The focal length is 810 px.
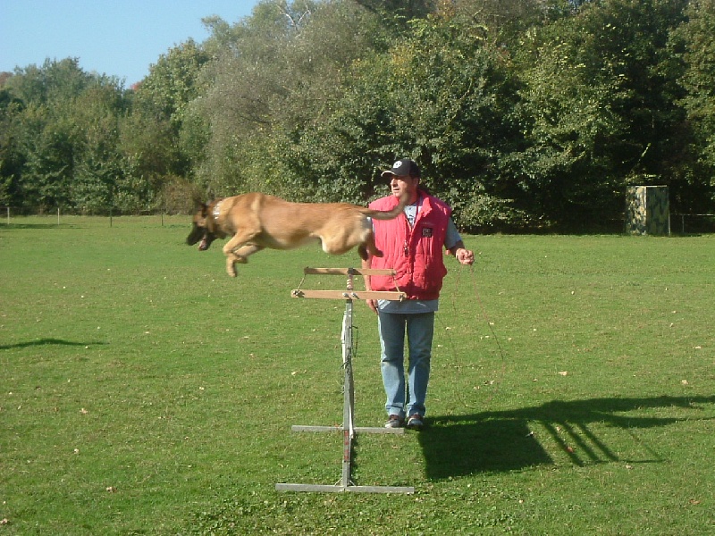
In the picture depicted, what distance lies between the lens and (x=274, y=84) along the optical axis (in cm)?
4694

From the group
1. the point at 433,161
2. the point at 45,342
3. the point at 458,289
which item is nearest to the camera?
the point at 45,342

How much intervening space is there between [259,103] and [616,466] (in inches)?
1678

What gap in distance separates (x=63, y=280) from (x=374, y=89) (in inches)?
834

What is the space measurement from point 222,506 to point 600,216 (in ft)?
130

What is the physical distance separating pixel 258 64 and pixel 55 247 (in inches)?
797

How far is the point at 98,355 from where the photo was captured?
11.9m

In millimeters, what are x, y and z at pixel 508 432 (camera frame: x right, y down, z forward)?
(1520, 1655, 8102)

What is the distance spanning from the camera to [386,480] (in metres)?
6.78

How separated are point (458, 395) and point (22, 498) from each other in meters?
5.03

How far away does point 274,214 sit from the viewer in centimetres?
487

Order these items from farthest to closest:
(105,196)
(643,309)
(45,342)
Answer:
(105,196), (643,309), (45,342)

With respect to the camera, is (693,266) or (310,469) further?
(693,266)

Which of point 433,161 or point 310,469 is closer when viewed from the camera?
point 310,469

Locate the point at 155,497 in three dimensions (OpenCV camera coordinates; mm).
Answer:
(-1590, 1808, 6367)

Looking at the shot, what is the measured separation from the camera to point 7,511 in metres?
6.04

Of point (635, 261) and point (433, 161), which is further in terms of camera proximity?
point (433, 161)

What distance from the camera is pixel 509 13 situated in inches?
1838

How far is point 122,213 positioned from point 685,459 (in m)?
52.3

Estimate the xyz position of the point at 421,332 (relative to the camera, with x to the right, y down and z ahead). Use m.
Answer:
(0.62, 0.62, 7.79)

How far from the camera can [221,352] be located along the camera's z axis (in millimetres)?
12062

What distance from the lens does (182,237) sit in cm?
4038

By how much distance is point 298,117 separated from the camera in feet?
140
